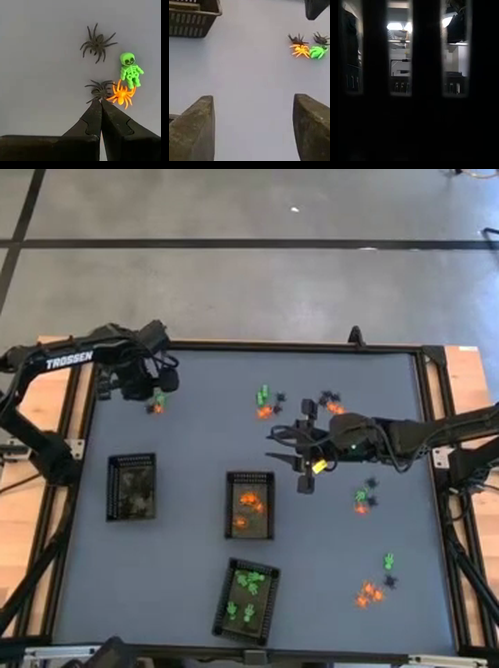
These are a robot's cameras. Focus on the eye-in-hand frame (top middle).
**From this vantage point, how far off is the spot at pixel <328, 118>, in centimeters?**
8.6 cm

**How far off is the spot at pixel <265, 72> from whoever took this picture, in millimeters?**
404 mm

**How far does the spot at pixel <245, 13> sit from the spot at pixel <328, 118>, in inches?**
16.8 in

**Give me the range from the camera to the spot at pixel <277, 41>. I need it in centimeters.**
46.1 cm

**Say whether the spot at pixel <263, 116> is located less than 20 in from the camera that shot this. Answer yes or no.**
Yes

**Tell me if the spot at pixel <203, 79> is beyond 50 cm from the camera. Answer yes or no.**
No

